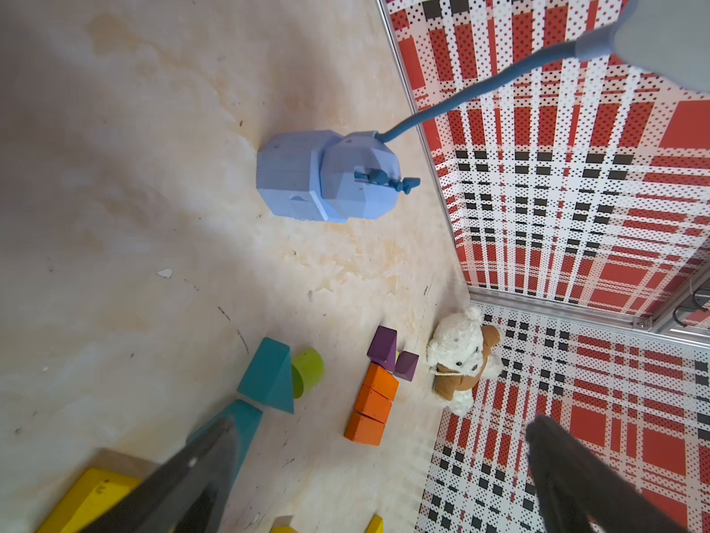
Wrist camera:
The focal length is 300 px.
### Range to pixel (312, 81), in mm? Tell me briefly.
The estimated depth of pixel (312, 81) from the camera is 254mm.

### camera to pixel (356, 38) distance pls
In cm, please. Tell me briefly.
The estimated depth of pixel (356, 38) from the camera is 29.3cm.

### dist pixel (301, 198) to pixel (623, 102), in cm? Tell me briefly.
From pixel (301, 198) to pixel (623, 102) it is 41.4cm.

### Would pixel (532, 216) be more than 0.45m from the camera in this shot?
Yes.

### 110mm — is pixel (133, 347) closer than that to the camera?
No.

